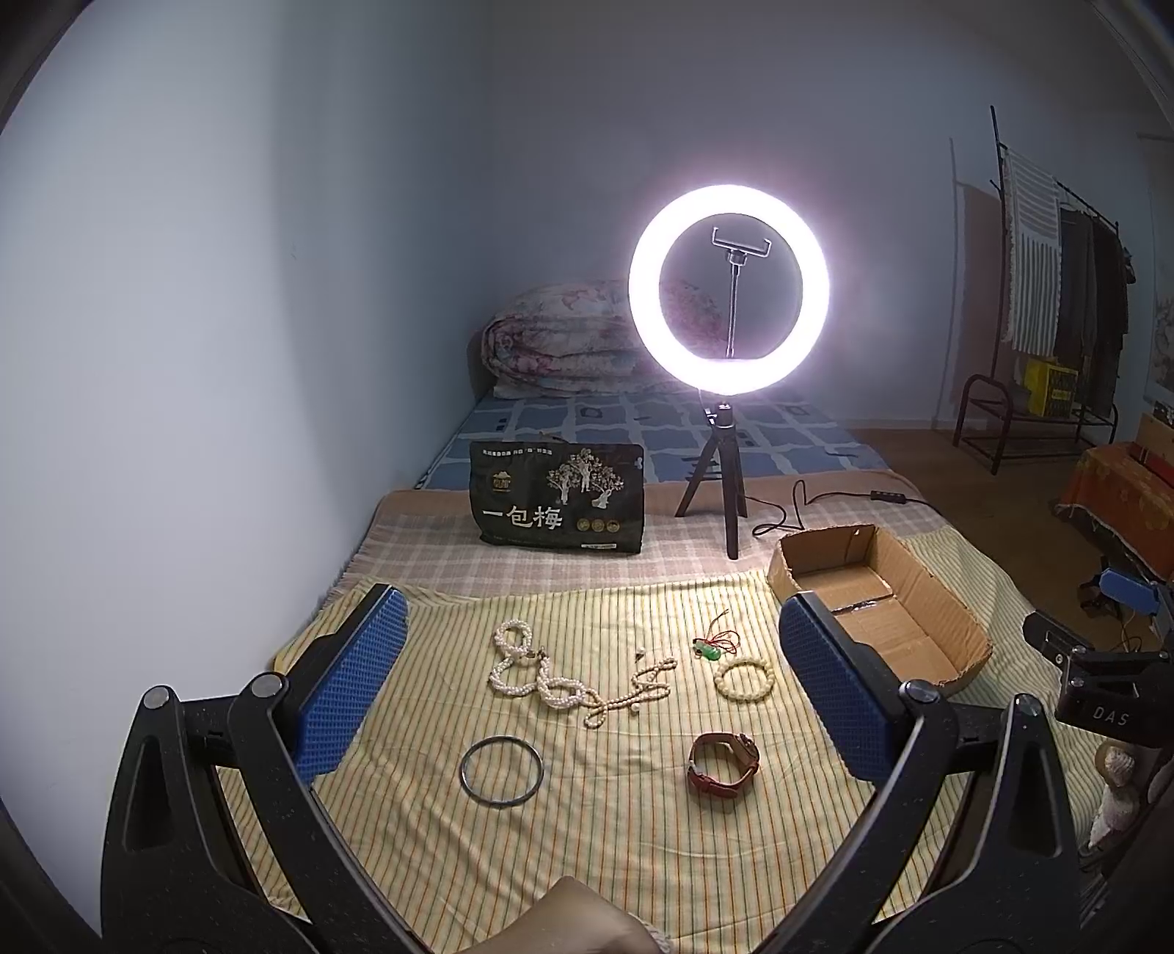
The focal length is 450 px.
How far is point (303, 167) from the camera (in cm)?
41.5
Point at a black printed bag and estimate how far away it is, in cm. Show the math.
Pixel: (552, 494)
Edges: (470, 493), (643, 498)
Apparent span = √((643 - 470)² + (498 - 493)²) = 173 px
Real span ≈ 23.7 cm
Depth = focal length × real span / apparent span = 450 × 23.7 / 173 = 61.6 cm
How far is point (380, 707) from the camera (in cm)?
36.2
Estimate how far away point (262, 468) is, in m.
0.411
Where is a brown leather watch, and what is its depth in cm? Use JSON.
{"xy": [743, 750], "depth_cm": 30.5}
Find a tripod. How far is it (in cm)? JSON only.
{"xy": [723, 435], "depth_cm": 58.4}
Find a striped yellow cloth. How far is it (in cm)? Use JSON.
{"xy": [609, 787], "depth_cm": 30.1}
